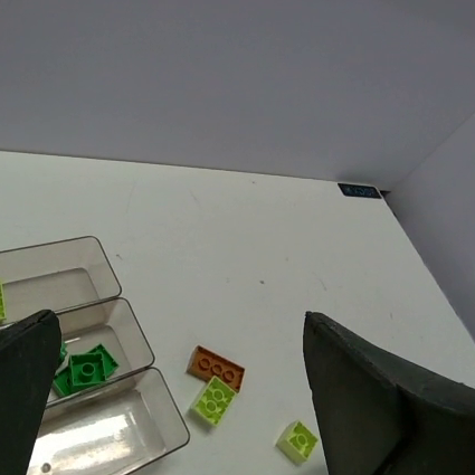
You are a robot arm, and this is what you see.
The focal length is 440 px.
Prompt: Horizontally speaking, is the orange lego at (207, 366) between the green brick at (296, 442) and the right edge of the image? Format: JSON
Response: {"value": "no"}

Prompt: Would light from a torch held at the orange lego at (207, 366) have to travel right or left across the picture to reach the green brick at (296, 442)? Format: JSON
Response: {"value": "right"}

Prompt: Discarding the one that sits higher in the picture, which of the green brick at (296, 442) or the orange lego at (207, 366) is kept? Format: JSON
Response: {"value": "the green brick"}

